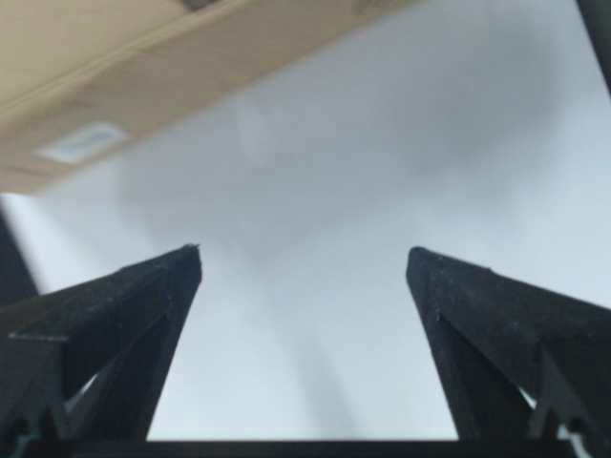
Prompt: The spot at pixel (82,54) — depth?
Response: approximately 170 mm

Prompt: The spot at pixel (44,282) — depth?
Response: approximately 260 mm

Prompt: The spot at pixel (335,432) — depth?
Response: approximately 268 mm

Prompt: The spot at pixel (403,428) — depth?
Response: approximately 269 mm

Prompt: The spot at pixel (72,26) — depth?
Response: approximately 166 mm

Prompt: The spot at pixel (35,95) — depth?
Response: approximately 173 mm

